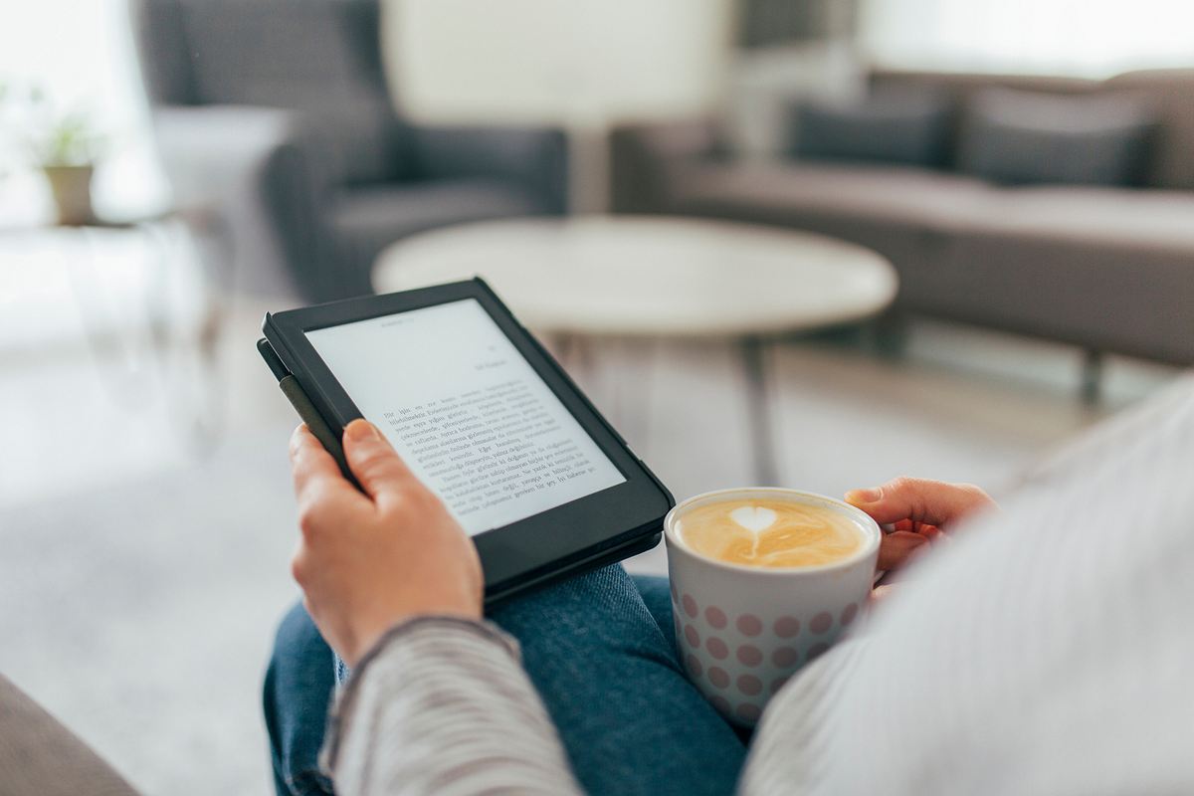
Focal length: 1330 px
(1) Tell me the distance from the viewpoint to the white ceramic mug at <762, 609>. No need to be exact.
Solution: 57 cm
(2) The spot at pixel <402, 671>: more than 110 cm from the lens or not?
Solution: Nope
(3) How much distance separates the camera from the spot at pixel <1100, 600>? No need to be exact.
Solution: 41 cm
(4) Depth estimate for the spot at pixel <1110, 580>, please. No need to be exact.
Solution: 41 cm
